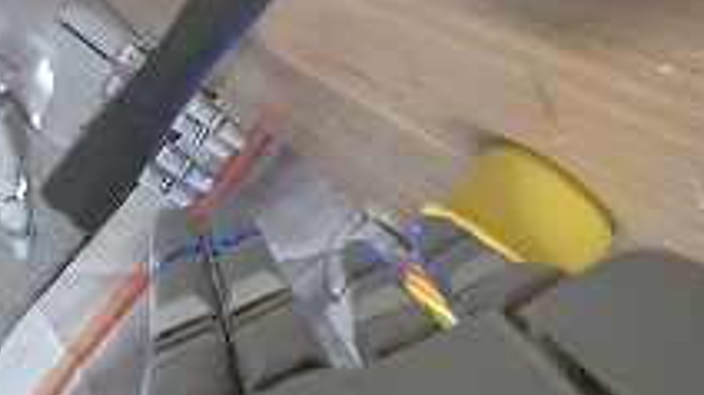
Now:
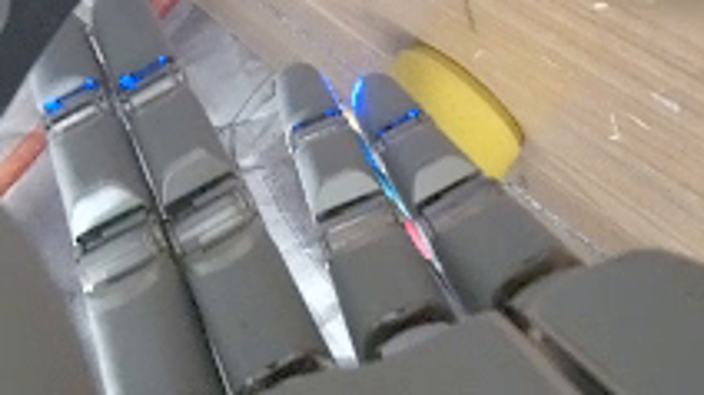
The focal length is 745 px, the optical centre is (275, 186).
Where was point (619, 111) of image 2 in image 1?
[700, 174]
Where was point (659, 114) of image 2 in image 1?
out of view
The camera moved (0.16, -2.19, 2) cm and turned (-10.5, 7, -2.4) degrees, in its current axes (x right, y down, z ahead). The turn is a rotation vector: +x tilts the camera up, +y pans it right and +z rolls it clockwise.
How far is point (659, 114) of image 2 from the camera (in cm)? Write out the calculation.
In image 1: out of view, so can't triangulate
Estimated depth ≈ 20.9 cm
